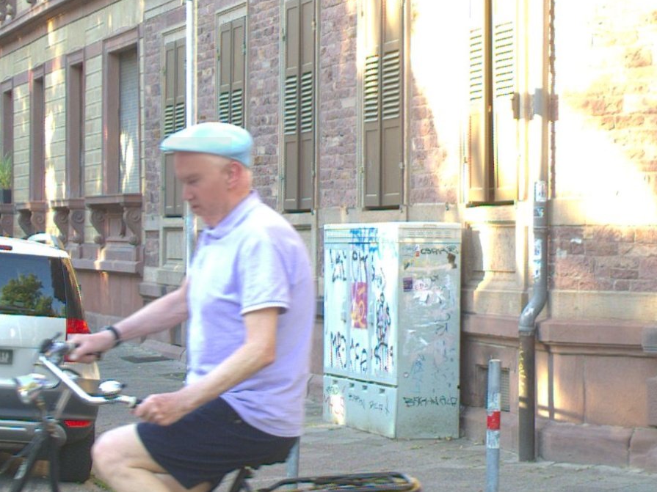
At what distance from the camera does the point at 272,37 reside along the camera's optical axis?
84.6 feet

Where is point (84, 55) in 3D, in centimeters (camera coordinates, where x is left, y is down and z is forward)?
(360, -279, 3694)

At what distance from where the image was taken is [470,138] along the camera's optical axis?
19504 mm

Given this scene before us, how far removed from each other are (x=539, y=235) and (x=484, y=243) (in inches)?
41.8

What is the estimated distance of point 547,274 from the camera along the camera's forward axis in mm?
17697

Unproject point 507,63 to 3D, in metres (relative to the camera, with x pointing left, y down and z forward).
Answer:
(-1.31, -1.33, 18.48)

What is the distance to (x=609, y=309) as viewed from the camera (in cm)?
1695

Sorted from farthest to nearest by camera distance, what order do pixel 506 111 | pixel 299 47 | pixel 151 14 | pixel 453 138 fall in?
pixel 151 14, pixel 299 47, pixel 453 138, pixel 506 111

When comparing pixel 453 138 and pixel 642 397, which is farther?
pixel 453 138

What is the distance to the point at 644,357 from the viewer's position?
1675 centimetres

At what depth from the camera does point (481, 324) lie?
18.8 meters

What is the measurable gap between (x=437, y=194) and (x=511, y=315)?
2269 mm

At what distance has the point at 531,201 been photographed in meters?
18.1

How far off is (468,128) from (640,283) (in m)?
3.08

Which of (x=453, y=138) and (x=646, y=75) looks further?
(x=453, y=138)

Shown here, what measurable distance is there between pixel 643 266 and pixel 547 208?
1134 mm

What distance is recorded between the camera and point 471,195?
63.8ft

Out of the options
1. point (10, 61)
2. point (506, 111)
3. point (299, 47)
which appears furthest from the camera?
point (10, 61)

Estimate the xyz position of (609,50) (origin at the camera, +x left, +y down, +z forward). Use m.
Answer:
(-1.89, -1.31, 16.95)

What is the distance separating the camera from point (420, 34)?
20718mm

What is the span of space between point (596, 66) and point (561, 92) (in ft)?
1.14

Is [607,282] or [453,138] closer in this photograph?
[607,282]

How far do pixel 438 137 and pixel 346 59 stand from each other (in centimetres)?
293
